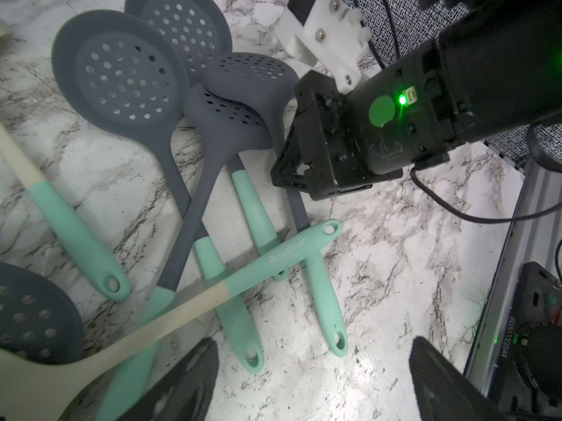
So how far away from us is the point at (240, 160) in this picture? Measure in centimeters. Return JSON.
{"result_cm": 23.5}
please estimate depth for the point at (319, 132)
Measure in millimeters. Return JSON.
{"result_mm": 138}
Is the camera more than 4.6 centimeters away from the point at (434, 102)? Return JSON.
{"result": true}
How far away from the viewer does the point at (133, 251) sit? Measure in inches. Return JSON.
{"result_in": 8.3}
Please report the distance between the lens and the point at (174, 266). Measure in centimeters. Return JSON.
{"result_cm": 19.2}
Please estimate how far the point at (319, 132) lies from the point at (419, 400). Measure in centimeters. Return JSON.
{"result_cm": 12.6}
